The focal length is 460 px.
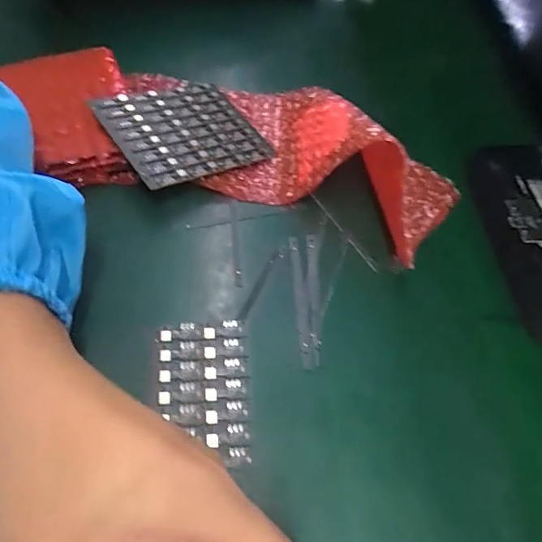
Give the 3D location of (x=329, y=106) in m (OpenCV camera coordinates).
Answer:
(0.041, -0.117, 0.328)

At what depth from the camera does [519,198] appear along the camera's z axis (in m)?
0.323

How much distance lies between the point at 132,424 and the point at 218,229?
16.8cm

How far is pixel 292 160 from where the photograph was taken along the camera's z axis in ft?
1.119

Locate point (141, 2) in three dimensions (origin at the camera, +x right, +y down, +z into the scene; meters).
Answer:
(-0.135, -0.280, 0.480)

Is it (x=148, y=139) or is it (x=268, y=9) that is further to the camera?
(x=268, y=9)

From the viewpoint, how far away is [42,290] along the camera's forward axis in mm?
205

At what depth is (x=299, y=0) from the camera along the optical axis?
1.601 ft

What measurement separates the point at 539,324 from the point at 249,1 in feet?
1.344

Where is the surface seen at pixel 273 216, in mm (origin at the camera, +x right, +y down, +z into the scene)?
(2, -38, 323)

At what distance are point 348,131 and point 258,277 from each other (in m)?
0.110

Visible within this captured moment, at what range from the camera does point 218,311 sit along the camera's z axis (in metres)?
0.281

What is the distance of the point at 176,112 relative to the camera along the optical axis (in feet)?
1.153

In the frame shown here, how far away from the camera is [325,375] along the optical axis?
0.266 meters

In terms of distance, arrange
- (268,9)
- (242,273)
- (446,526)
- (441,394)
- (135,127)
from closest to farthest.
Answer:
(446,526), (441,394), (242,273), (135,127), (268,9)

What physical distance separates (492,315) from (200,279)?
193mm

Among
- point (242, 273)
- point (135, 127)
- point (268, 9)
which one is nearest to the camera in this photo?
point (242, 273)

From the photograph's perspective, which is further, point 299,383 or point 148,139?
point 148,139

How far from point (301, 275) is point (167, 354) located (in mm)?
97

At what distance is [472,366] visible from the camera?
0.927ft

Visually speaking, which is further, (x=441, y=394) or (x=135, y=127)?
(x=135, y=127)

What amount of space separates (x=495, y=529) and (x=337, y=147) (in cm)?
23.0

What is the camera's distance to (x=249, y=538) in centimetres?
17.1
